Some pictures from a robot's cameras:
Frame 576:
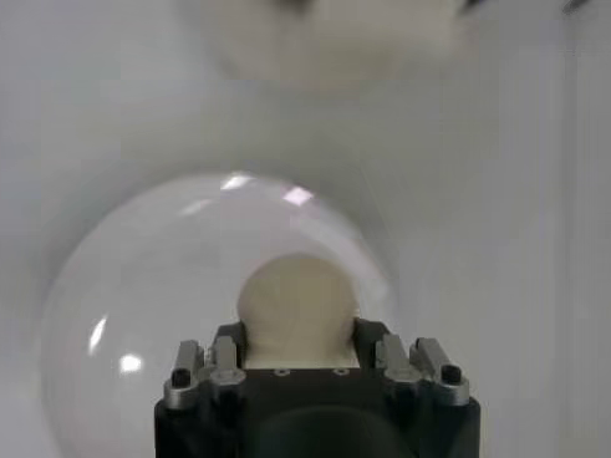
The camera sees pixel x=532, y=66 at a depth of 46.5 cm.
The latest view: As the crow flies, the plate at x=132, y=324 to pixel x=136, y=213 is 9.8 cm.
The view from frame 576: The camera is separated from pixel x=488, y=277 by 44.3 cm.
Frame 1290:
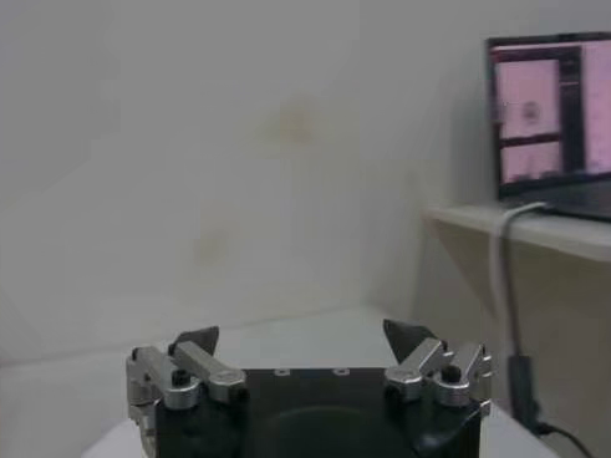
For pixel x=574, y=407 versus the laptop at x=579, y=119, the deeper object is pixel x=574, y=407.
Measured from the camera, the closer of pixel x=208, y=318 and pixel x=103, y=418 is pixel x=103, y=418.
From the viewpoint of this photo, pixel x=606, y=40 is 72.4 cm away.
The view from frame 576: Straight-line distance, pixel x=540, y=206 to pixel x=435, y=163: 13.5 cm.
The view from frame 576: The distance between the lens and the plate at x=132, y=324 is 35.0 cm.
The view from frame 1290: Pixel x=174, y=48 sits 61.7 cm from the camera.
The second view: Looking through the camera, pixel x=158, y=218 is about 64.3 cm away.
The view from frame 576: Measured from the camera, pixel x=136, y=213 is 34.1 cm away.
